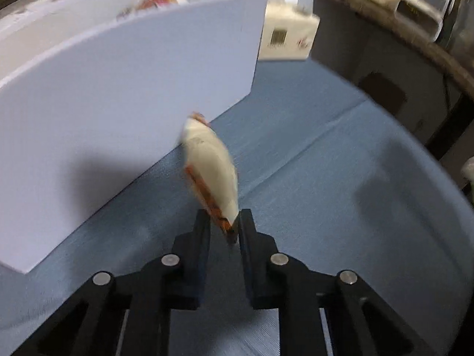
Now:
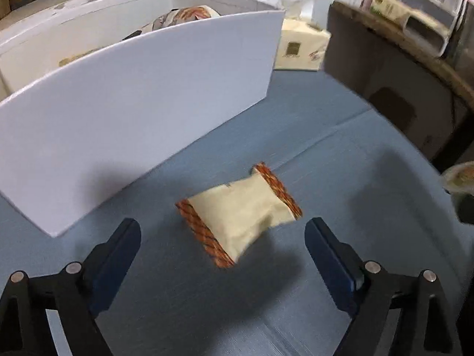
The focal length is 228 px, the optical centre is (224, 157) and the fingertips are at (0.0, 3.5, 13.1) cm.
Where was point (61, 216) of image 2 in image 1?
[32, 250]
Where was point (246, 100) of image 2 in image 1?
[228, 97]
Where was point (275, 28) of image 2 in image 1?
[257, 14]
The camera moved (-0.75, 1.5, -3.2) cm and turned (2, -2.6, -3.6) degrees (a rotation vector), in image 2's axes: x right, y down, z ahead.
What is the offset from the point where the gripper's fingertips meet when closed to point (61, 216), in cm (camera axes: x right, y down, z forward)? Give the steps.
In image 1: (32, 250)
Lens distortion: too large to triangulate
Depth ≈ 13.9 cm
Right of the camera ≈ -12.6 cm
Down from the camera ≈ 4.6 cm
Offset = (right, down, depth) − fingertips = (-12.6, 4.6, 13.9) − (0.0, 3.5, 13.1) = (-12.6, 1.1, 0.8) cm
Between the fingers? no
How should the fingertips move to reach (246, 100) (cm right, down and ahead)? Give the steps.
In image 1: (228, 97)
Lens distortion: small
Without the rotation = (228, 97) rotated by (-2, 2.6, 3.6) degrees = (242, 106)
Shift in y = 106 − 100 = 6 px, too small to triangulate
Depth ≈ 24.9 cm
Right of the camera = (x − centre x) × depth ÷ focal length = (246 − 224) × 24.9 ÷ 228 = 2.4 cm
Down from the camera = (y − centre y) × depth ÷ focal length = (100 − 157) × 24.9 ÷ 228 = -6.2 cm
Offset = (right, down, depth) − fingertips = (2.4, -6.2, 24.9) − (0.0, 3.5, 13.1) = (2.4, -9.7, 11.8) cm
Between the fingers? no
